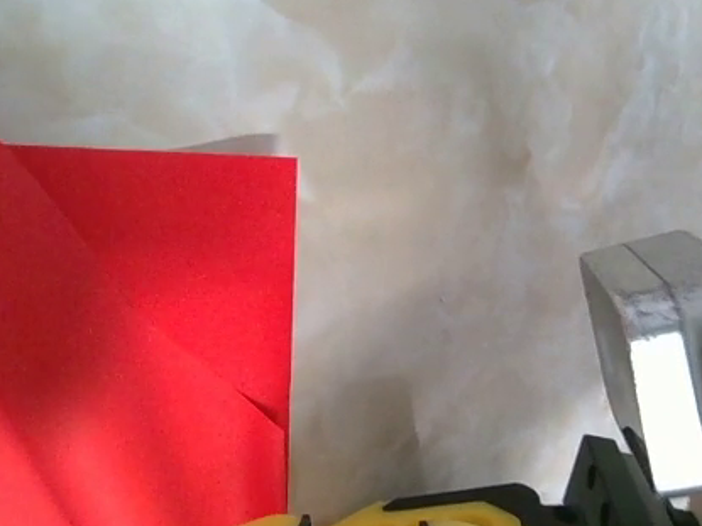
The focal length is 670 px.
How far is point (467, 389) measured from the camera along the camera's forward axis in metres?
0.201

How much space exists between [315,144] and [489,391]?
0.101 metres

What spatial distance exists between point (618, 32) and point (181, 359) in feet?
0.625

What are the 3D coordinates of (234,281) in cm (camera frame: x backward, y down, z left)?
(-14.3, 0.4, 2.5)

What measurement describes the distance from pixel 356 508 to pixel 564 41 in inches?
6.15

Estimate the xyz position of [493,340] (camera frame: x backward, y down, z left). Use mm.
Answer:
(-207, 25, -44)

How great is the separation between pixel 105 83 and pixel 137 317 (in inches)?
1.71

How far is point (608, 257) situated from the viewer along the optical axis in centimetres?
13.3

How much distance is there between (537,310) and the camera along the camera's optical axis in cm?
22.1

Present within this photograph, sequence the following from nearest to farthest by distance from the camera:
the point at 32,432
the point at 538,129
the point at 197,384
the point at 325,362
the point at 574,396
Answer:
the point at 32,432 → the point at 197,384 → the point at 325,362 → the point at 538,129 → the point at 574,396

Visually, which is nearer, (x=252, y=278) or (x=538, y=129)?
(x=252, y=278)

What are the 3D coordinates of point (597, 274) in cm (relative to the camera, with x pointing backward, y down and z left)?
(-12.7, 0.2, -4.7)

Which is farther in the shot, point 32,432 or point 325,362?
point 325,362

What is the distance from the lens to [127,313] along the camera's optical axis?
0.128 meters

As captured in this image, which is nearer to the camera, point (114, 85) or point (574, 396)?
point (114, 85)

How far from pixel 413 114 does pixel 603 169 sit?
0.098 metres

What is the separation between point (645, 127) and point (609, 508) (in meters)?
0.159

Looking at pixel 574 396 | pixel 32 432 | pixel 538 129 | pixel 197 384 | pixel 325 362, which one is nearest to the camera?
pixel 32 432

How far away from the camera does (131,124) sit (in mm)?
126

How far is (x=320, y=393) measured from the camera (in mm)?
162

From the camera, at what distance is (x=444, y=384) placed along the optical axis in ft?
0.634

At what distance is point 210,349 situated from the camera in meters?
0.141

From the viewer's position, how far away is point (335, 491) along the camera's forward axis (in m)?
0.169
